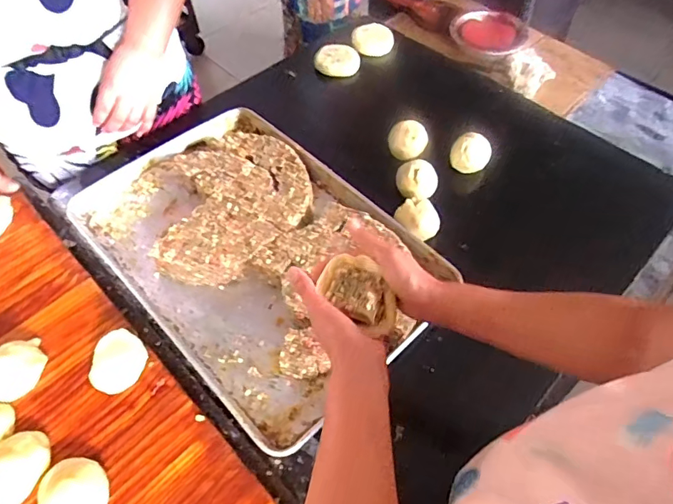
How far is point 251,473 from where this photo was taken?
62.0cm

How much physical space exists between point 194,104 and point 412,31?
59.6 centimetres

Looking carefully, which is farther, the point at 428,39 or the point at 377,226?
the point at 428,39

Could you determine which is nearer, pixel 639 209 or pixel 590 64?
pixel 639 209

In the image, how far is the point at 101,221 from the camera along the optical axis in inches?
35.07

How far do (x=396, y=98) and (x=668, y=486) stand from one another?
1.040 m

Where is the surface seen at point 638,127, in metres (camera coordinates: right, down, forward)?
(0.702, -0.290, 1.083)

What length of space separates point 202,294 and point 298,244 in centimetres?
18.3

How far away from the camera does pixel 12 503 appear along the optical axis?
60.8cm

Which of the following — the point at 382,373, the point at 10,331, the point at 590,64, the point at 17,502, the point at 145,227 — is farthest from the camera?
the point at 590,64

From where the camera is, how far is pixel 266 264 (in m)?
0.780

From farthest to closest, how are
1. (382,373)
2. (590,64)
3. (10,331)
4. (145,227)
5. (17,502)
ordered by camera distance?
(590,64) → (145,227) → (10,331) → (17,502) → (382,373)

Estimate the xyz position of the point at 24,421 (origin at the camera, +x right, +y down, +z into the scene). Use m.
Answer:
(-0.428, 0.234, 0.666)

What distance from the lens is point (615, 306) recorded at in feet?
1.439

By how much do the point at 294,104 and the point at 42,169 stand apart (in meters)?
0.575

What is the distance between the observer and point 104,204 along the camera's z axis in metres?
0.906

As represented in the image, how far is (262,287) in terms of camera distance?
81.9cm

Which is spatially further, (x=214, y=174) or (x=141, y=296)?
(x=214, y=174)

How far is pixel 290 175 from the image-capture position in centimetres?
89.5

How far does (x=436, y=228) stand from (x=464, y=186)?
140mm

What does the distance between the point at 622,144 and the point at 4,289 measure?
1.235m

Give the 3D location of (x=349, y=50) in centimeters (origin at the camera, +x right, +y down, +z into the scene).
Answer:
(3.2, -49.2, 116.2)

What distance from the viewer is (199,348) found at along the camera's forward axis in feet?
2.431
